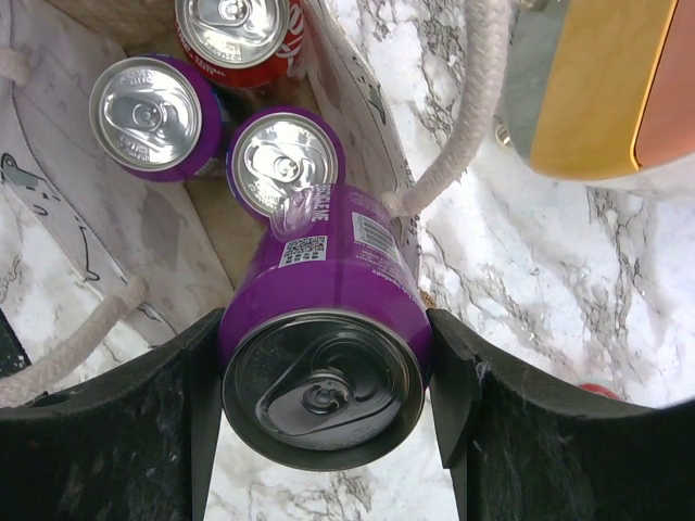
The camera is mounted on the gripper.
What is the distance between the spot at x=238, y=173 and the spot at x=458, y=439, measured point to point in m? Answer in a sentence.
The spot at x=238, y=173 and the spot at x=458, y=439 sit about 0.167m from each other.
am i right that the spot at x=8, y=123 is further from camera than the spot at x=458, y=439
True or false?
True.
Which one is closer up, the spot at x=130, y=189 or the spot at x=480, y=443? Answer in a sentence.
Checking the spot at x=130, y=189 against the spot at x=480, y=443, the one with less depth is the spot at x=480, y=443.
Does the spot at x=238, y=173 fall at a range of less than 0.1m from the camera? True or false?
False.
